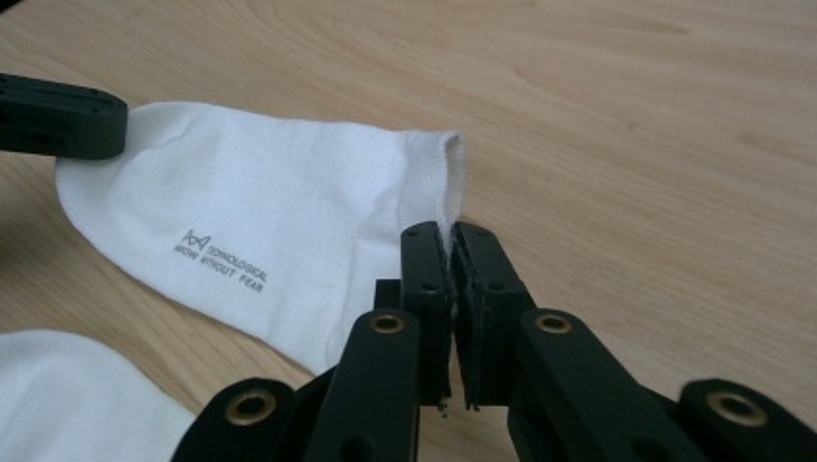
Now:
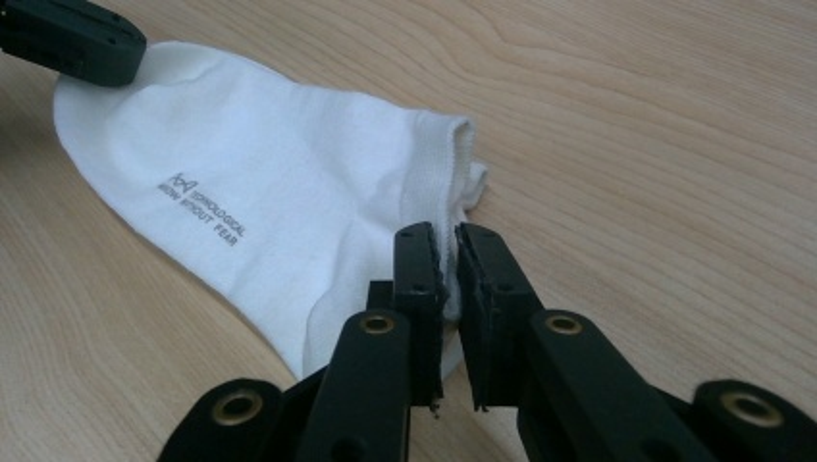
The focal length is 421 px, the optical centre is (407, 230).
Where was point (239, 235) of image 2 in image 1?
moved
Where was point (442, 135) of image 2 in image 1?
moved
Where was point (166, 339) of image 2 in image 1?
out of view
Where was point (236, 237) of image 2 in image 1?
moved
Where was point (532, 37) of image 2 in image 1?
hidden
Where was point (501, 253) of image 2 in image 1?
on the gripper
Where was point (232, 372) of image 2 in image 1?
out of view
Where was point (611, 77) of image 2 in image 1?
hidden
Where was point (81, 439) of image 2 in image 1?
out of view
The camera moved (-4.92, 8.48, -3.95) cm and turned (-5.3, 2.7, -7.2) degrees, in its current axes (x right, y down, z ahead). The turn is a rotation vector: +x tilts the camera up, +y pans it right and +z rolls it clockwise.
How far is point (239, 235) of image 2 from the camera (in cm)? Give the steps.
In image 1: it moved, so can't triangulate
Depth by eye ≈ 13.1 cm
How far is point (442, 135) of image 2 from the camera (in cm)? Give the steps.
In image 1: it moved, so can't triangulate
Depth by eye ≈ 10.8 cm
